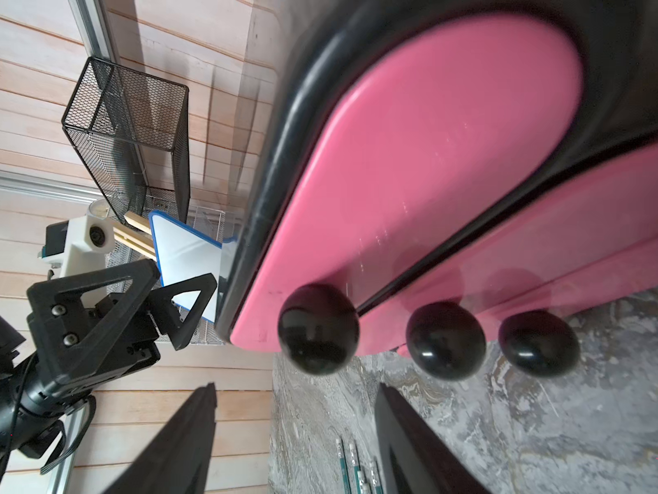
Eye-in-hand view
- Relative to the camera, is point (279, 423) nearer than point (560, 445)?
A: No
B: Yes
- A: No
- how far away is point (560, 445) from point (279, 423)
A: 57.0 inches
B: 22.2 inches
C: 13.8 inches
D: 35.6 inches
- B: 22.2 inches
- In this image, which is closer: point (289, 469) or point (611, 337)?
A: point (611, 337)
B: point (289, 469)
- A: point (611, 337)
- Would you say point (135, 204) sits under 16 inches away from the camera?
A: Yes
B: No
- B: No
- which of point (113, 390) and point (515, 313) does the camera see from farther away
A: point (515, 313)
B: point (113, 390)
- B: point (113, 390)
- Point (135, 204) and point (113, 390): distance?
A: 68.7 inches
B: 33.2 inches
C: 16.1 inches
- C: 16.1 inches
